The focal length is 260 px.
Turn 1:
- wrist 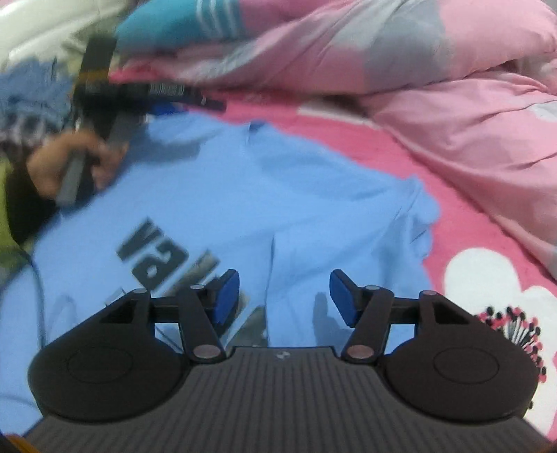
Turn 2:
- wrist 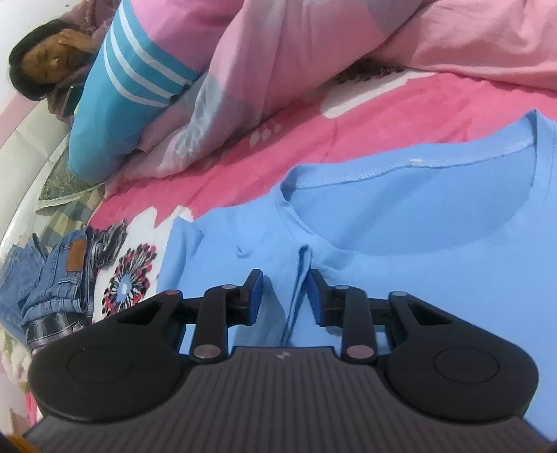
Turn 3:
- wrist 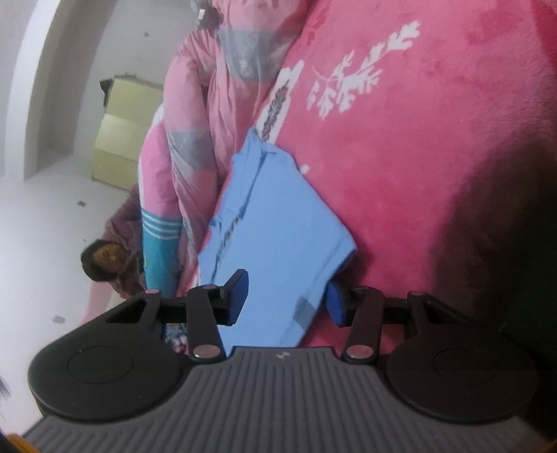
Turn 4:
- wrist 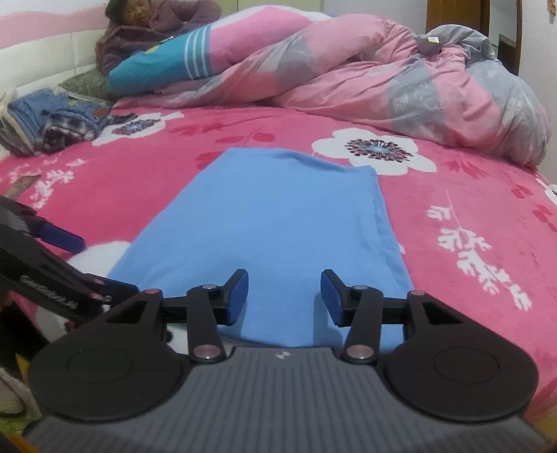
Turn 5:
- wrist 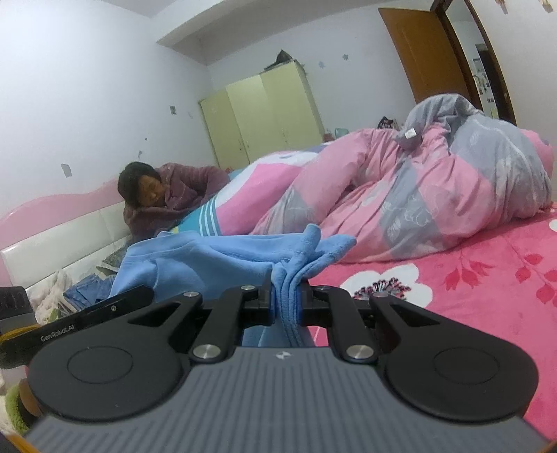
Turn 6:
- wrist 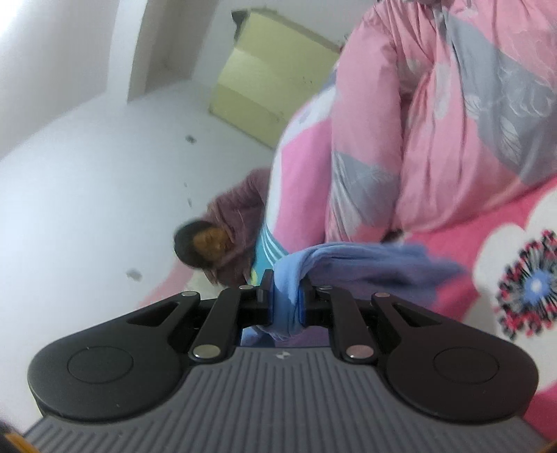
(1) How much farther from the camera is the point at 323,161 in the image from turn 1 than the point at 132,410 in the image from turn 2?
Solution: 242mm
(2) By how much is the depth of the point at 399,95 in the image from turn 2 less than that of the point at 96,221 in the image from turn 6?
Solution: 1109mm
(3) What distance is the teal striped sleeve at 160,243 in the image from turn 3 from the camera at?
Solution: 842mm
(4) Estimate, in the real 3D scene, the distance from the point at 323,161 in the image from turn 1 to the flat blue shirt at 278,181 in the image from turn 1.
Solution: 58mm
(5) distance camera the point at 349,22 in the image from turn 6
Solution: 1735mm
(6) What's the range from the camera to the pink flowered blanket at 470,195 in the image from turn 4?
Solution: 346mm
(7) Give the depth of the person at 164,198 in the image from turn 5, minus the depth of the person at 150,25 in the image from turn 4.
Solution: 401mm
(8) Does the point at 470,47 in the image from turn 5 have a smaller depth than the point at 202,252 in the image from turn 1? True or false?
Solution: false
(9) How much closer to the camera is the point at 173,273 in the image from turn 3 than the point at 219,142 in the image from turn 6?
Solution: 1242mm
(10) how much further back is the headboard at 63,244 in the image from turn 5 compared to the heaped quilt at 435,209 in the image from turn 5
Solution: 341mm
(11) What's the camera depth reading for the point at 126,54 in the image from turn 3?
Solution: 1977mm
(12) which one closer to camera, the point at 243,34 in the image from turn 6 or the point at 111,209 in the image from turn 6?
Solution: the point at 111,209 in the image from turn 6
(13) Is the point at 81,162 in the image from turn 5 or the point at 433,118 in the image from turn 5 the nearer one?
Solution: the point at 433,118 in the image from turn 5
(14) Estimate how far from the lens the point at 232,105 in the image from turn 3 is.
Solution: 645mm
